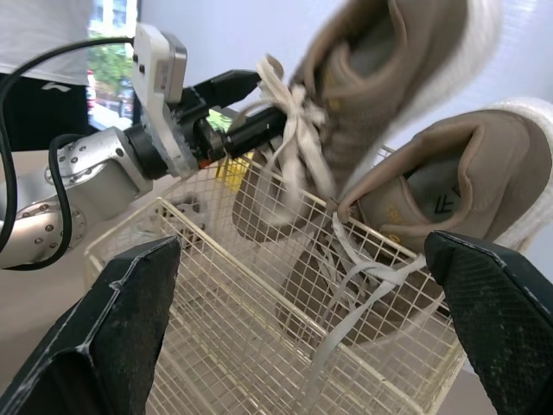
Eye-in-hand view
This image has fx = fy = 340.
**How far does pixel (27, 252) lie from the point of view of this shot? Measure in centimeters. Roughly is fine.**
About 23 cm.

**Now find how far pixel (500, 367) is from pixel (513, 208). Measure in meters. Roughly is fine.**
Best guess: 0.15 m.

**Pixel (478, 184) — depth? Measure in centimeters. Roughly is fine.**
17 cm or so.

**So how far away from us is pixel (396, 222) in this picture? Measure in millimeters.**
The depth is 215 mm.

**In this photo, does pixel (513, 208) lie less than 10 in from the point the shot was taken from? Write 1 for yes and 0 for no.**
1

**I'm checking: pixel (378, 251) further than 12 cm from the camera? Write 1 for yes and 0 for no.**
1

